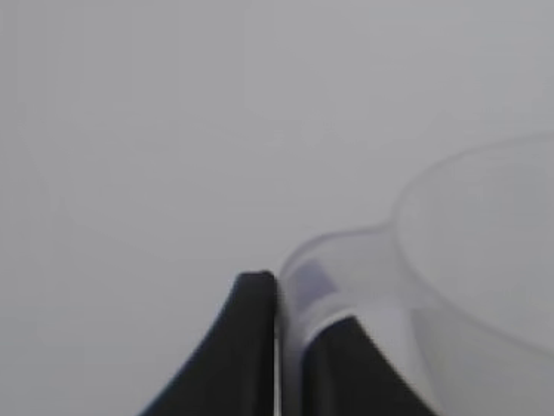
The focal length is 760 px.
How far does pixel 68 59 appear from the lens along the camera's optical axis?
0.402m

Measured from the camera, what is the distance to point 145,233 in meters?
0.399

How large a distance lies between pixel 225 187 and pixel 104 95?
0.264 feet

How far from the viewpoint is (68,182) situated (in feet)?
1.306

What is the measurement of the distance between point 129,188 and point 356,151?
123 millimetres

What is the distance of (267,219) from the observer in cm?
40.6

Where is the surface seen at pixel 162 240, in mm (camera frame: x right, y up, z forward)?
(-60, -17, 399)

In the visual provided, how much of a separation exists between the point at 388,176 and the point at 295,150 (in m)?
0.053

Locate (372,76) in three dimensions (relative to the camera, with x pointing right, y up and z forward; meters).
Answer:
(0.054, 0.075, 0.427)

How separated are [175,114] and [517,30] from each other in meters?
0.214

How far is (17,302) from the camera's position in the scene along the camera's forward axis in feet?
1.305

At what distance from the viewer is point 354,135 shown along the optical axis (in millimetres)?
417

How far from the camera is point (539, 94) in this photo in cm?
44.8

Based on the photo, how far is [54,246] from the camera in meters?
0.397

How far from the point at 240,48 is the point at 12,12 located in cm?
12.2

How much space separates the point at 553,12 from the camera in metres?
0.463

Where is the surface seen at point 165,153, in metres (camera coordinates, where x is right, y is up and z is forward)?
(-0.059, 0.029, 0.402)

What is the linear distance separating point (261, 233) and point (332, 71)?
9.9 centimetres
